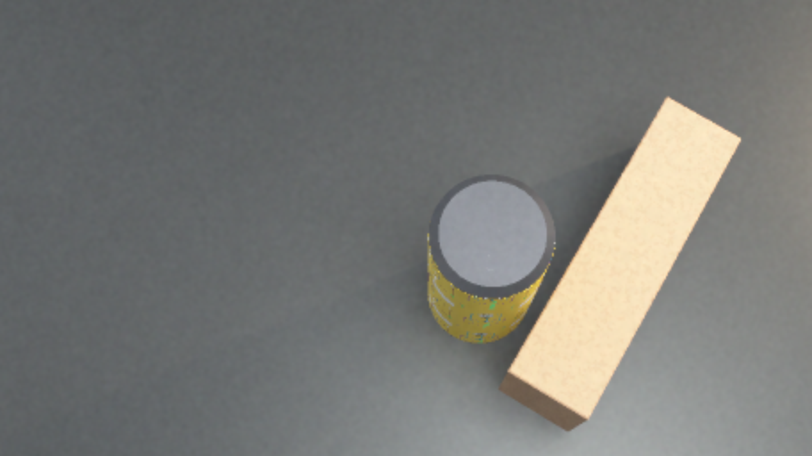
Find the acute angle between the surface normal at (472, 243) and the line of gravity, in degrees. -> 0
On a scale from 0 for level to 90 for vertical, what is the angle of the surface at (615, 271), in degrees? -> 0
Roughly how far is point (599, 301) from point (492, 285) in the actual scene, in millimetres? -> 78
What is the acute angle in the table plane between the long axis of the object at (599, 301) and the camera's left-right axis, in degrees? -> 58
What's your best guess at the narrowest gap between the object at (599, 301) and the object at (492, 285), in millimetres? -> 7
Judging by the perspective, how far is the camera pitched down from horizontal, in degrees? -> 76
